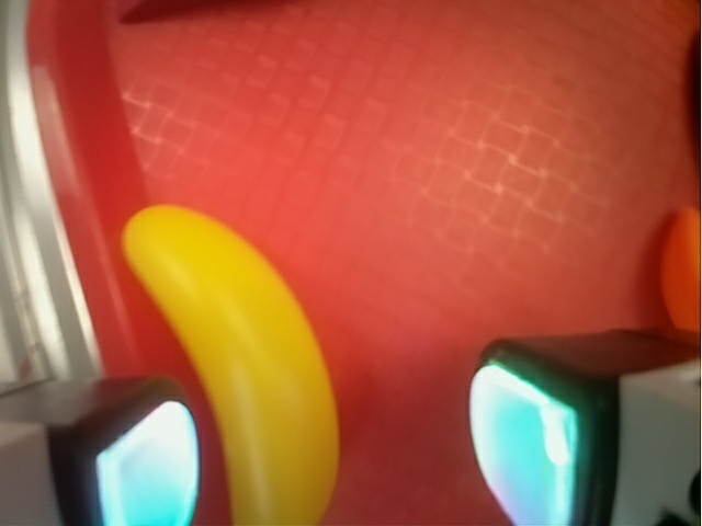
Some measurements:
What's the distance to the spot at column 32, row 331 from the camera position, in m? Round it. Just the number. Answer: 0.10
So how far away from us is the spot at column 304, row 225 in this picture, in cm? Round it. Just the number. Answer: 9
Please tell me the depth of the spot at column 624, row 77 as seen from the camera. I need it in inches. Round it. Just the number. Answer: 3
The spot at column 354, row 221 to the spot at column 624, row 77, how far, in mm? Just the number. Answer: 84
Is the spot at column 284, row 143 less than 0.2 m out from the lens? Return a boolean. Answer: true
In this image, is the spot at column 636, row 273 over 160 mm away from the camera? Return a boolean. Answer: false
